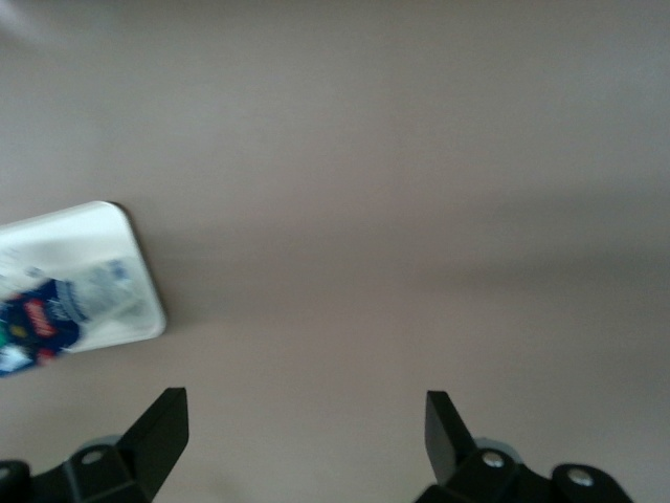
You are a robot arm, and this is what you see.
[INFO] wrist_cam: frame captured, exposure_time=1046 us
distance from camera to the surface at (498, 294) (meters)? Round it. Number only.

0.54

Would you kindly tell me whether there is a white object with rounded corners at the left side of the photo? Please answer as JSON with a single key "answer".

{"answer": "yes"}

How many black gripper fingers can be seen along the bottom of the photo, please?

There are two black gripper fingers.

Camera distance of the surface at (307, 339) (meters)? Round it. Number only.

0.61

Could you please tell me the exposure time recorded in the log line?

The recorded exposure time is 1046 us.

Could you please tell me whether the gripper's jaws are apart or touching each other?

Apart

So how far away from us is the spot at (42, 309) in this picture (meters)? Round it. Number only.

0.49

